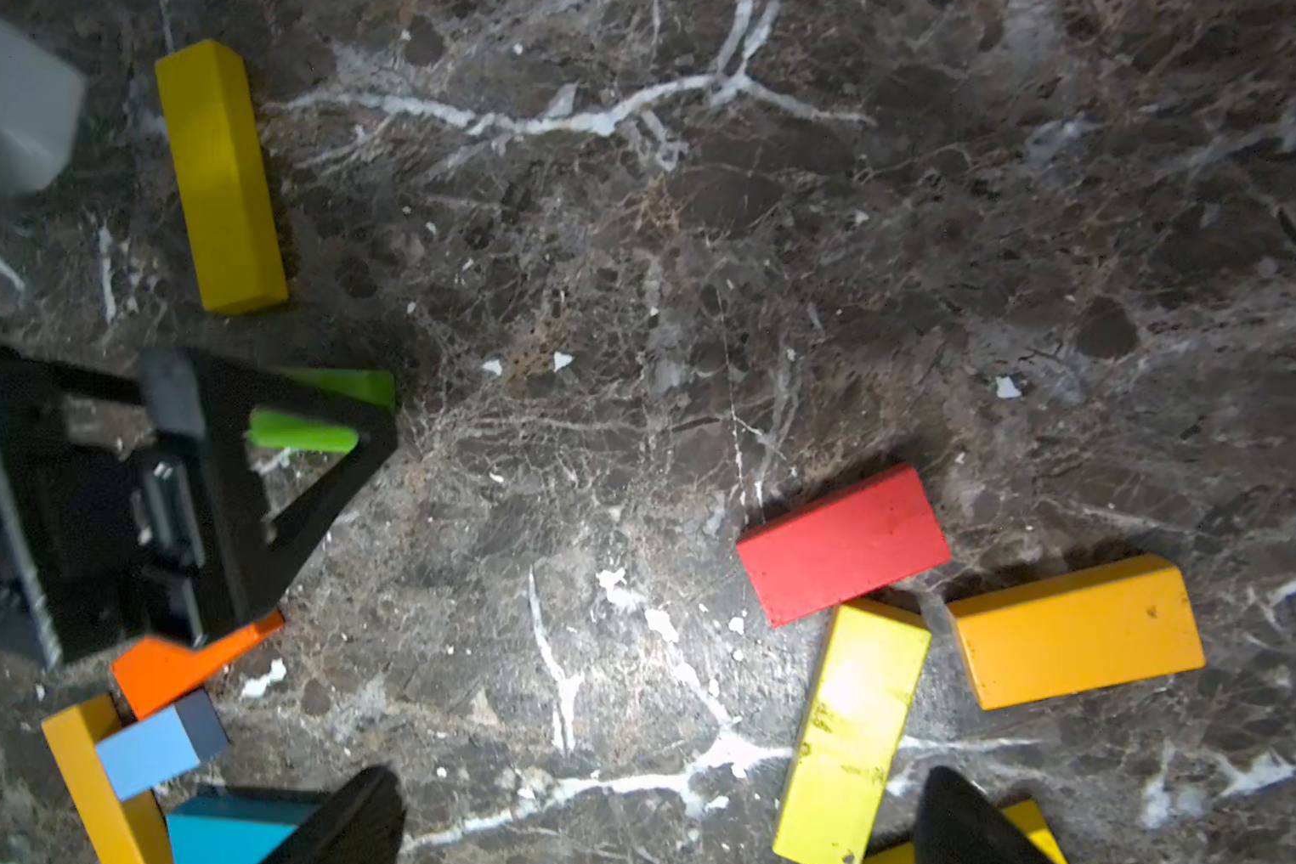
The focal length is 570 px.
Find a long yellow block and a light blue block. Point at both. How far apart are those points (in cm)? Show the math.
Long yellow block: pixel (205, 96), depth ≈ 21.7 cm
Light blue block: pixel (177, 740), depth ≈ 26.3 cm
Difference across the image ≈ 25.4 cm
Depth difference = 26.3 - 21.7 = 4.6 cm
Total distance = sqrt(difference across the image^2 + depth difference^2) = sqrt(25.4^2 + 4.6^2) = 25.8 cm
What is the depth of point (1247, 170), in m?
0.159
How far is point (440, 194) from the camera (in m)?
0.214
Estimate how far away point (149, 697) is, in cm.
26.5
